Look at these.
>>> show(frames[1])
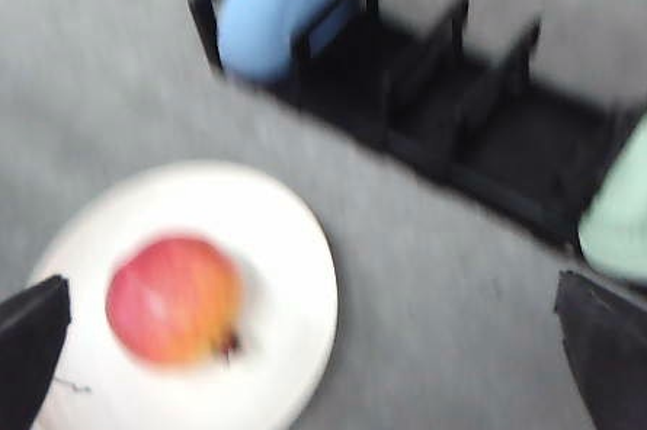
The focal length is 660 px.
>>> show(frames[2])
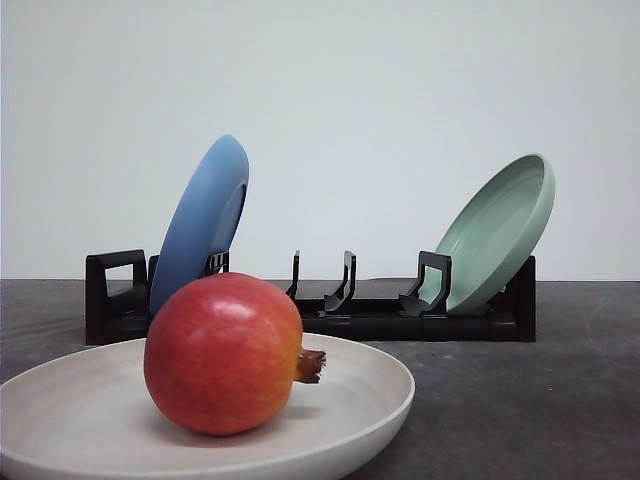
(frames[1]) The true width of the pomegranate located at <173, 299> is 7.3 cm.
